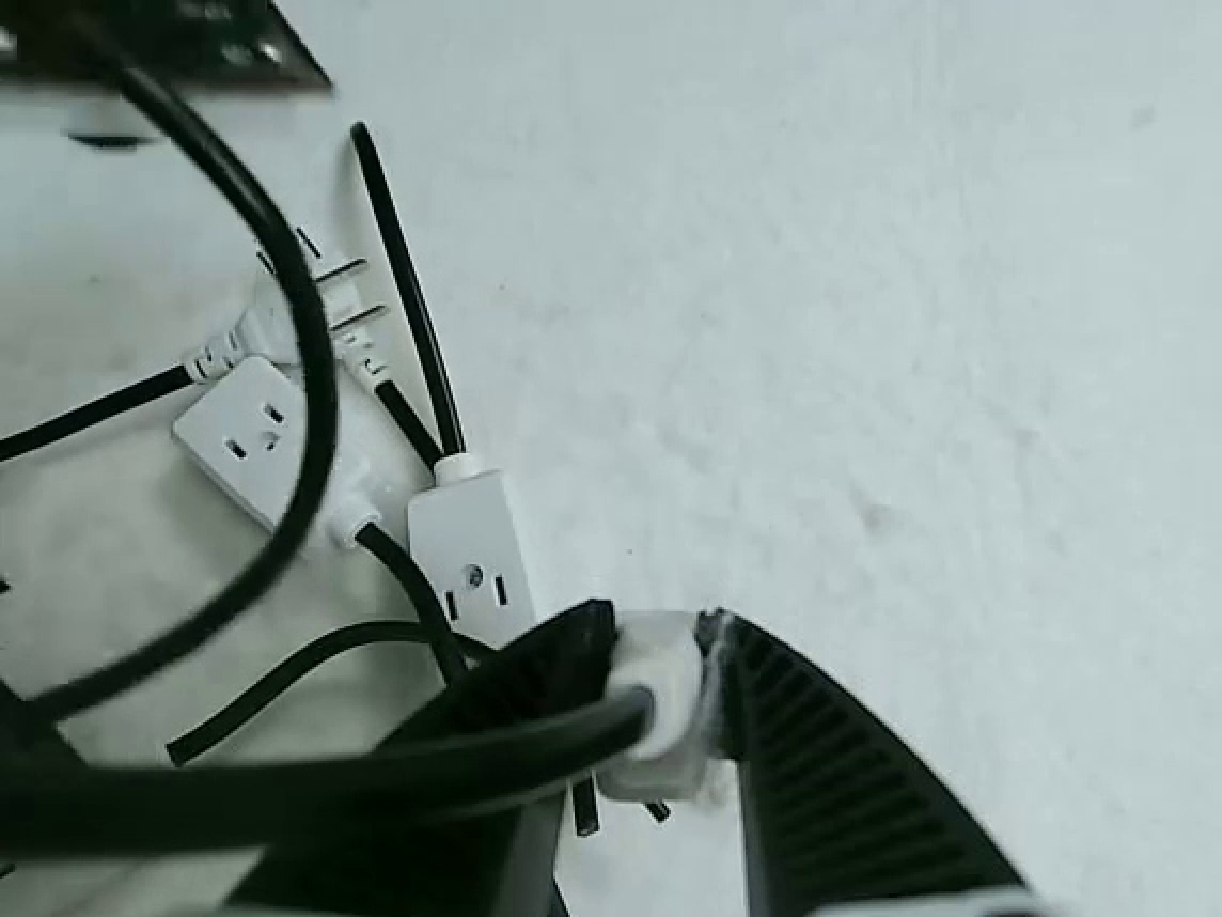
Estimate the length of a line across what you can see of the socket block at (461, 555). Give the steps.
Physical span ≈ 2.3 cm
Edge pixels: (421, 568), (517, 539)
Apparent span = sqrt((517 - 421)^2 + (568 - 539)^2) = 100 px
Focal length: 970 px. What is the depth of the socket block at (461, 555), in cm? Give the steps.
Distance from the camera = focal length * physical span / apparent span = 970 * 2.3 / 100 = 22.3 cm
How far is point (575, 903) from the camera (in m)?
0.214
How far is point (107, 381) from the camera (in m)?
0.262
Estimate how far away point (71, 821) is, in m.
0.070
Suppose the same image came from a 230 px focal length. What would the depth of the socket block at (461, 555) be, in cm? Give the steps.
Distance from the camera = focal length * physical span / apparent span = 230 * 2.3 / 100 = 5.3 cm
